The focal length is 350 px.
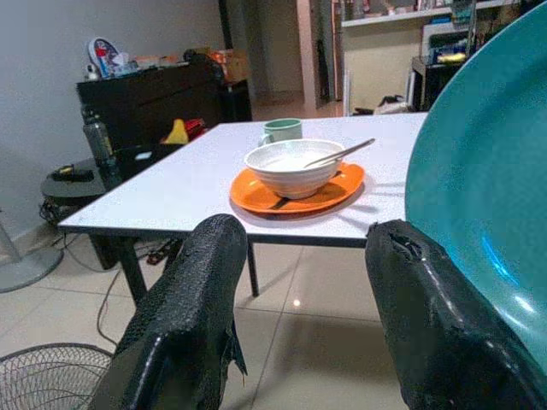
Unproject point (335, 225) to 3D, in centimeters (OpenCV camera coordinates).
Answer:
(7.8, 2.6, 47.3)

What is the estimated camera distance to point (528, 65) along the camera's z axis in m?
0.157

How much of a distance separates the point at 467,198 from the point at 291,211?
31.4 cm

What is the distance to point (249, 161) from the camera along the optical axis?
0.548 m

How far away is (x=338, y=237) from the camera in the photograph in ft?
1.460

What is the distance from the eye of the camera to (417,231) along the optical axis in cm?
8.3

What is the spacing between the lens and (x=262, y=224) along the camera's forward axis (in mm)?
493

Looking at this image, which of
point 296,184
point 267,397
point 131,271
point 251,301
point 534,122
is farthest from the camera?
point 251,301

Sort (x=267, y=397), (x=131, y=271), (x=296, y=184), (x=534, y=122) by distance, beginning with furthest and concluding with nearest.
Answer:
(x=267, y=397) → (x=131, y=271) → (x=296, y=184) → (x=534, y=122)

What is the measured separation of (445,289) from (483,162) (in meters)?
0.138

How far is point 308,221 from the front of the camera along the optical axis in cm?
48.8

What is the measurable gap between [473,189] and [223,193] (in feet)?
1.580

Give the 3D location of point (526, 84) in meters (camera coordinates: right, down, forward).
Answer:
(0.116, -0.057, 0.162)

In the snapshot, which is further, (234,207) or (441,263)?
(234,207)

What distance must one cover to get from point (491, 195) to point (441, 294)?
0.447 ft

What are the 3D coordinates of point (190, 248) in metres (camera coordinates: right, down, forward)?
(-0.019, 0.009, 0.077)

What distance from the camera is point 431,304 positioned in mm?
64

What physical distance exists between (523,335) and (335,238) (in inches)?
11.70

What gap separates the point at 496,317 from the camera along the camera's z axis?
61 mm

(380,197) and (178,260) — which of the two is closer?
(178,260)

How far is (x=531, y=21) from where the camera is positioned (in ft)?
0.480

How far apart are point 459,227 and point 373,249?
108mm

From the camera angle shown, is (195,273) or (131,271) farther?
(131,271)
